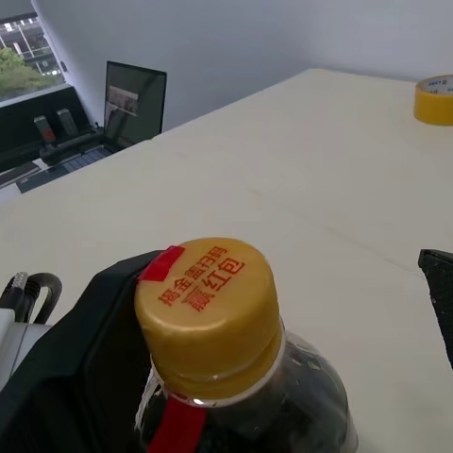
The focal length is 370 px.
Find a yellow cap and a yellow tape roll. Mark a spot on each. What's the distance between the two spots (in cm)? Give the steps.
Yellow cap: pixel (207, 307), depth ≈ 7.0 cm
Yellow tape roll: pixel (452, 99), depth ≈ 46.8 cm
Difference across the image ≈ 31.1 cm
Depth difference = 46.8 − 7.0 = 39.8 cm
Distance = √(difference across the image² + depth difference²) = √(31.1² + 39.8²) = 50.5 cm
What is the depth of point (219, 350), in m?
0.07
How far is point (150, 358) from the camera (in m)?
0.08
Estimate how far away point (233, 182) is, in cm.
44.1
